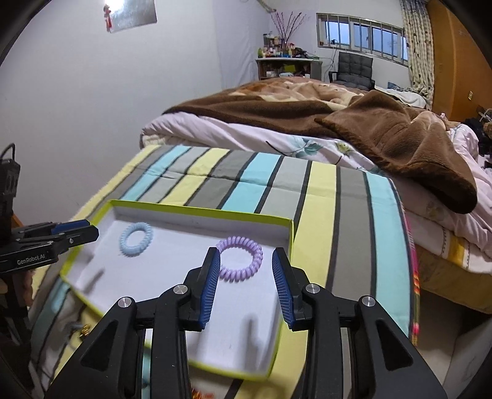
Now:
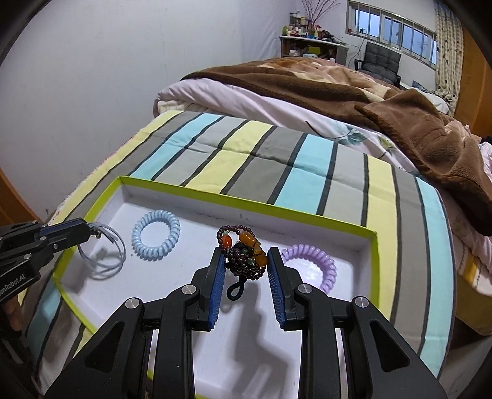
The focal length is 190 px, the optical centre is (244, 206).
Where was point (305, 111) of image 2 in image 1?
[266, 132]
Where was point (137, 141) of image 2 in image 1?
[124, 173]
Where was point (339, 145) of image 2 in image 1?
[285, 158]
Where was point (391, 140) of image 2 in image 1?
[349, 143]
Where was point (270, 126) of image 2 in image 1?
[226, 151]
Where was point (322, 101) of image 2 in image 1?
[286, 119]
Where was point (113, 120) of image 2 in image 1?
[105, 154]
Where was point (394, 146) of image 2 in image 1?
[352, 149]
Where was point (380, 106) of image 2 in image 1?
[340, 114]
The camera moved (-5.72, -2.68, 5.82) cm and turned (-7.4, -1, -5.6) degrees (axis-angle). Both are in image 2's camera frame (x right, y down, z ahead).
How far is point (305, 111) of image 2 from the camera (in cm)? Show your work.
Same point in image 1: (266, 132)
Lens distortion: too large to triangulate
Estimated depth ~ 39.8 cm
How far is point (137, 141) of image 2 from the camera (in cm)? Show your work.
Same point in image 1: (124, 173)
Lens distortion: too large to triangulate
Estimated depth ~ 30.0 cm
